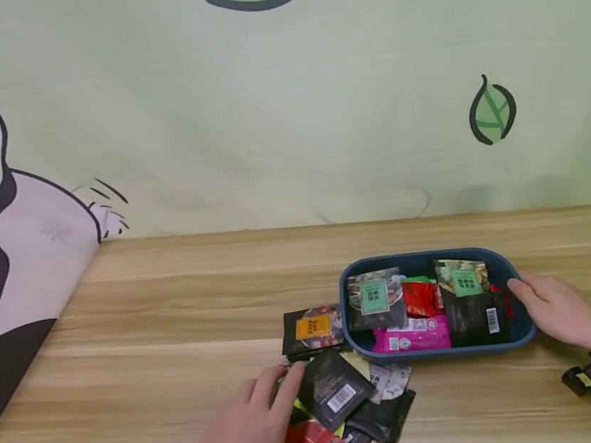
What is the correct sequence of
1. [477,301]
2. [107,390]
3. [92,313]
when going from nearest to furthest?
[477,301] < [107,390] < [92,313]

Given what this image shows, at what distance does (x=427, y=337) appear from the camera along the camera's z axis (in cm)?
45.6

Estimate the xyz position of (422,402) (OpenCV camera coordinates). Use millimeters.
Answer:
(158, 250, 447)

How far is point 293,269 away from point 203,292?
159mm

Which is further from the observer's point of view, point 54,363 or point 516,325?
point 54,363

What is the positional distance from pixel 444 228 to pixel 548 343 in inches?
9.94

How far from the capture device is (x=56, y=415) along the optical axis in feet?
1.765

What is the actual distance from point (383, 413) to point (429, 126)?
16.71 inches

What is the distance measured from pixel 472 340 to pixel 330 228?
320mm

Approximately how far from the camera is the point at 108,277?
28.17 inches

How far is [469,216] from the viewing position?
2.116 feet

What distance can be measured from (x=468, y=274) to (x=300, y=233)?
306mm

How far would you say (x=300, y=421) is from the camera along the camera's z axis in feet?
1.461

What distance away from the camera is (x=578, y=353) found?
0.445 metres

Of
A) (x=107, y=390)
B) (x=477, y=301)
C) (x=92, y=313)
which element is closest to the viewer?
(x=477, y=301)

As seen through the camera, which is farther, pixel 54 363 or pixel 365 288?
pixel 54 363

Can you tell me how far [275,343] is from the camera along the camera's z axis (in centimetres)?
54.4

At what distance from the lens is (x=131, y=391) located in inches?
20.95

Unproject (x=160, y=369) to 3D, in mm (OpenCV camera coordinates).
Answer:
(-187, 231, 547)

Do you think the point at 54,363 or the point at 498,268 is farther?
the point at 54,363

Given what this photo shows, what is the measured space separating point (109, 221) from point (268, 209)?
0.308 m

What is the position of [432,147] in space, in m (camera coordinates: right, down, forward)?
(0.205, -0.123, 0.534)

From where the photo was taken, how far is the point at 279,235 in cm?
70.3
